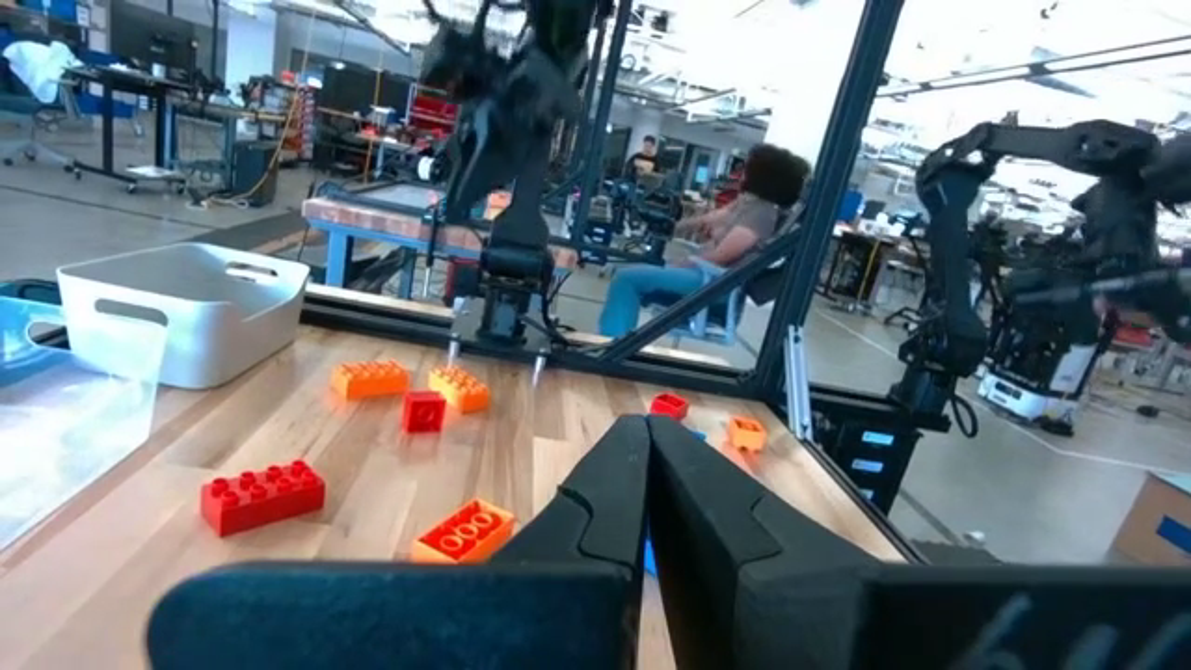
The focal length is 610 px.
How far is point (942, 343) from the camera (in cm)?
82.1
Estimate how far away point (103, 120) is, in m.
4.270
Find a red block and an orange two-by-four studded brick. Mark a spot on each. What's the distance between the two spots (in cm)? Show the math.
Red block: pixel (274, 494), depth ≈ 37.9 cm
Orange two-by-four studded brick: pixel (466, 391), depth ≈ 59.4 cm
Offset across the image ≈ 8.8 cm
Depth offset = 59.4 - 37.9 = 21.5 cm
Distance = √(offset across the image² + depth offset²) = √(8.8² + 21.5²) = 23.2 cm
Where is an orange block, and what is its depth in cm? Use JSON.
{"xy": [374, 378], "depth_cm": 58.1}
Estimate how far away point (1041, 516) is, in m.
2.749
